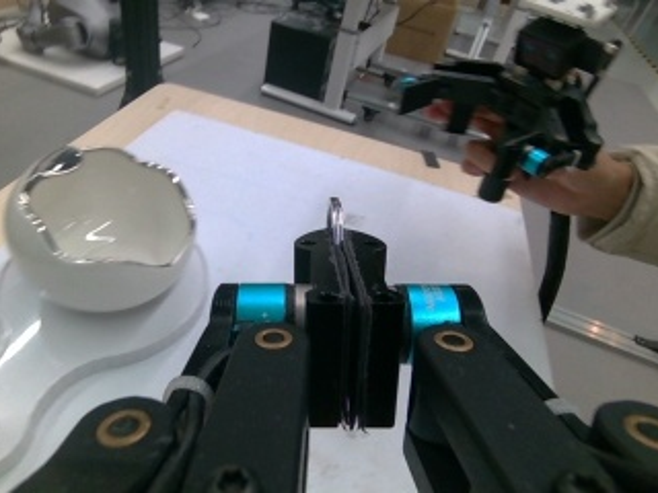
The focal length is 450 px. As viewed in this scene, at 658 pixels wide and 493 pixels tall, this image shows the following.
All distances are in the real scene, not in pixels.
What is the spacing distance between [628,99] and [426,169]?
3.729 metres

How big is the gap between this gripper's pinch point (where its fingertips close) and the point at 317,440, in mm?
239

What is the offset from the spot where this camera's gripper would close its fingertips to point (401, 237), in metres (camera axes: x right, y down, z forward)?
(0.080, -0.017, 0.400)

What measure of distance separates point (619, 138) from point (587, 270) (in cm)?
161.3

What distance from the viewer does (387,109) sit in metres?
2.251

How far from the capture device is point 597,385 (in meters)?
1.326

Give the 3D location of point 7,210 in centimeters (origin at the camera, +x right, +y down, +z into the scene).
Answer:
(-21.6, -2.4, 28.0)

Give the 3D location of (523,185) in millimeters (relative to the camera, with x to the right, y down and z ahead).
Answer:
(167, -53, 402)

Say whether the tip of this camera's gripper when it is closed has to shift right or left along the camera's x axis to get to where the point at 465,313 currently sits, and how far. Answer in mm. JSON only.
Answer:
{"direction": "right", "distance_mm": 25}

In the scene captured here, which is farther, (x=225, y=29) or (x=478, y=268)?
(x=225, y=29)

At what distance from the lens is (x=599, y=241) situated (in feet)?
1.330

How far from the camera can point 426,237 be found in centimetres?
52.3

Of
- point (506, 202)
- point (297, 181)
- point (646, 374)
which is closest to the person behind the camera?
point (297, 181)

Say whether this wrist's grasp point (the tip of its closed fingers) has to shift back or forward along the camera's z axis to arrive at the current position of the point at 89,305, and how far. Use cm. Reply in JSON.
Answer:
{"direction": "forward", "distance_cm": 18.6}

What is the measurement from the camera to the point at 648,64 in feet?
13.080

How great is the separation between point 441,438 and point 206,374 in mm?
39

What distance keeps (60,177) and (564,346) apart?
58.12 inches

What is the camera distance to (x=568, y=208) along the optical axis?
1.325ft

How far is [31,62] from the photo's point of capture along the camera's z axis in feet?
6.176

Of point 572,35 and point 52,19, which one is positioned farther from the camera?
point 52,19

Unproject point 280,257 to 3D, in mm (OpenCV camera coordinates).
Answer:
(-49, 11, 443)

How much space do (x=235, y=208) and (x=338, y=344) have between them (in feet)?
1.384

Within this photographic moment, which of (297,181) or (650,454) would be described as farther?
(297,181)

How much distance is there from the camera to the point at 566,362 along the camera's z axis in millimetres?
1370

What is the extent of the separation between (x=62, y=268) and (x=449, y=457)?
0.272 metres

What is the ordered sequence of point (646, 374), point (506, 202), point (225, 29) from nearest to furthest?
1. point (506, 202)
2. point (646, 374)
3. point (225, 29)

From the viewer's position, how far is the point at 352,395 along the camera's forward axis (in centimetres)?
8.6
